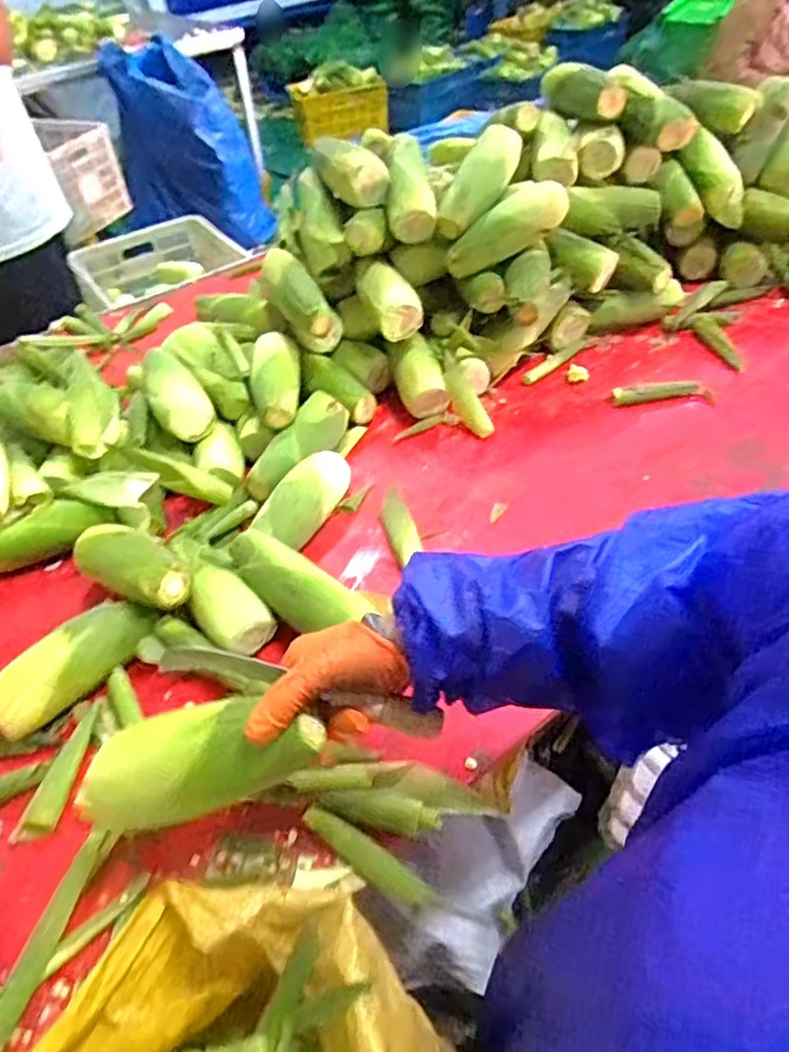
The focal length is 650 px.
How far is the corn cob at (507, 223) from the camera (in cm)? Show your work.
Edges: (447, 270), (563, 186)
Real size across the line of sight ≈ 21.8 cm
Size in pixels = √((563 − 447)² + (270 − 186)²) = 143 px
Distance = focal length × real size / size in pixels = 650 × 21.8 / 143 = 99.1 cm
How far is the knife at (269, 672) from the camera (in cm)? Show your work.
Edges: (163, 654), (441, 723)
Real size across the line of sight ≈ 20.9 cm
Size in pixels = √((441 − 163)² + (723 − 654)²) = 286 px
Distance = focal length × real size / size in pixels = 650 × 20.9 / 286 = 47.5 cm
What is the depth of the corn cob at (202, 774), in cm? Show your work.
Edges: (75, 804), (321, 722)
Real size across the line of sight ≈ 18.6 cm
Size in pixels = √((321 − 75)² + (804 − 722)²) = 259 px
Distance = focal length × real size / size in pixels = 650 × 18.6 / 259 = 46.7 cm
